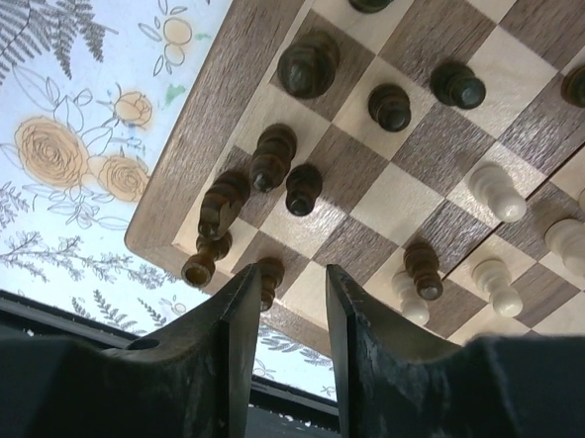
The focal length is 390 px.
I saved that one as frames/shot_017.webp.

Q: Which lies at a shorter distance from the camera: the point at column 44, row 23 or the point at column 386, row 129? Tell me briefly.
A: The point at column 386, row 129.
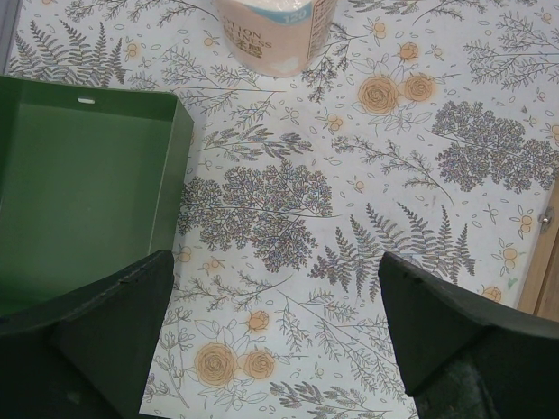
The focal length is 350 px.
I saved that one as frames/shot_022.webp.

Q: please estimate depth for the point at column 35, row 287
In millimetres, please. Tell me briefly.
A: 330 millimetres or so.
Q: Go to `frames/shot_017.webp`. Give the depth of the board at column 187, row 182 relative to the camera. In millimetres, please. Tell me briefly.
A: Approximately 180 millimetres.
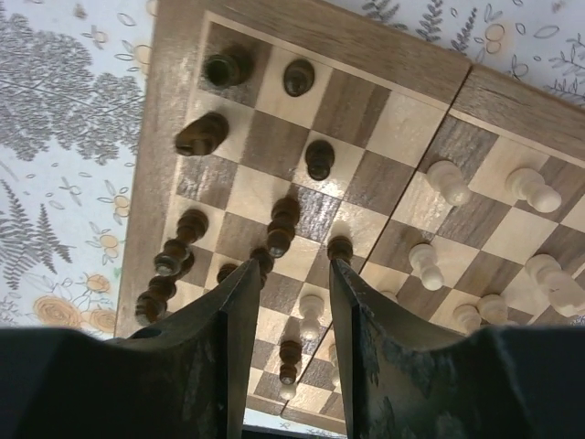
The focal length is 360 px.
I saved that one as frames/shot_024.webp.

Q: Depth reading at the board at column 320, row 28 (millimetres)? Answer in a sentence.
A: I'd say 158 millimetres.
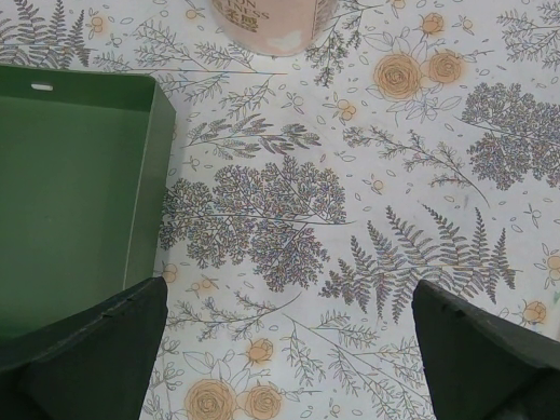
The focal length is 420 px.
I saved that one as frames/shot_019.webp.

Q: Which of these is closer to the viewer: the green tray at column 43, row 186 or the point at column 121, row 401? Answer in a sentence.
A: The point at column 121, row 401 is nearer.
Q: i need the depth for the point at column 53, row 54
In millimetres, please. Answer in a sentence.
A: Its depth is about 358 millimetres.
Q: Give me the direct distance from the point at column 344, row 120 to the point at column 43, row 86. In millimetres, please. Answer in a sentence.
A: I get 230 millimetres.
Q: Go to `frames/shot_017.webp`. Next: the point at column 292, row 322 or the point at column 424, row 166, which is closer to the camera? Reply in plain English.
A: The point at column 424, row 166, by the look of it.
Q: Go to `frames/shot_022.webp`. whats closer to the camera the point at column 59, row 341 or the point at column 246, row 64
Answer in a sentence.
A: Pretty sure it's the point at column 59, row 341.
